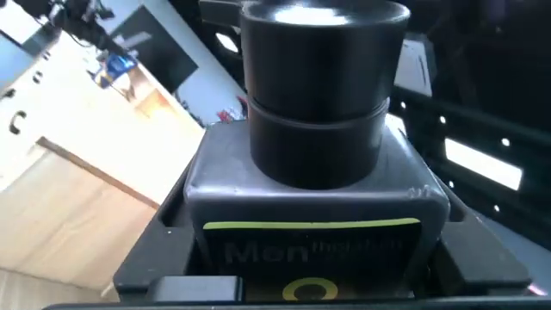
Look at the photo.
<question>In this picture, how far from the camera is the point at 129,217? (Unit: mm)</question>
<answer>643</answer>
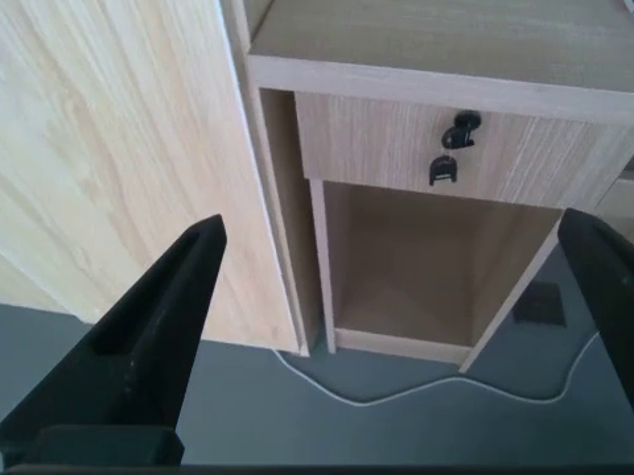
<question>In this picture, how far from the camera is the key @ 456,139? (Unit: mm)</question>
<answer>361</answer>
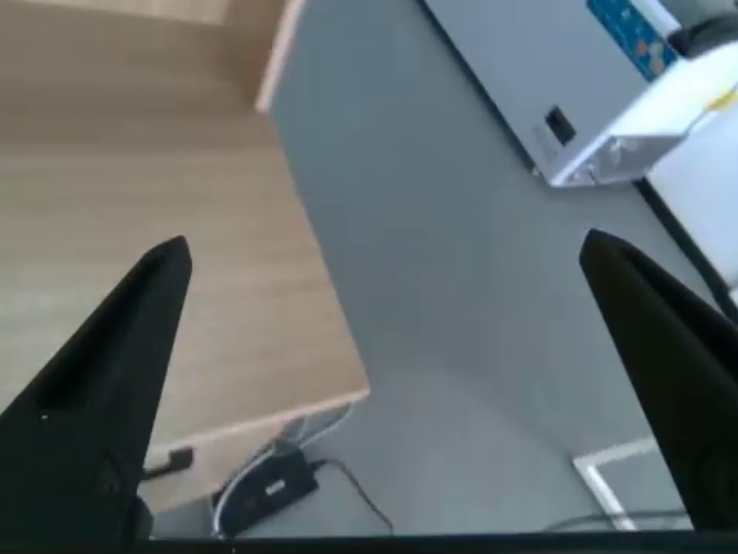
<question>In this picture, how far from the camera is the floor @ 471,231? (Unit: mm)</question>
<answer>1877</answer>
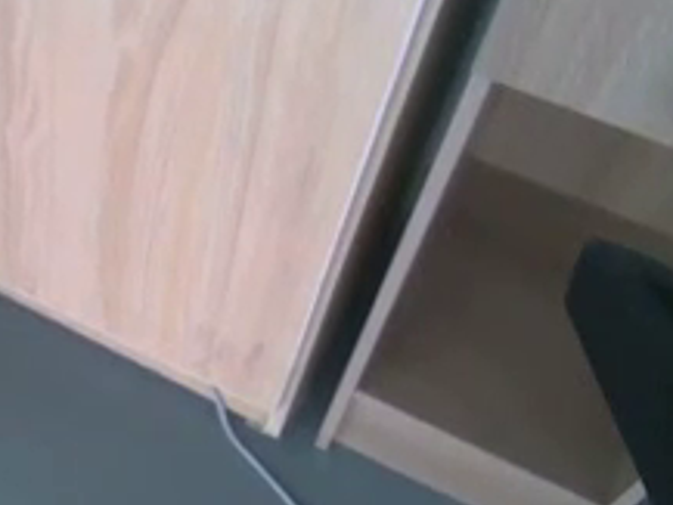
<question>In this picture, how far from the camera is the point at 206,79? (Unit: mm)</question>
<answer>816</answer>
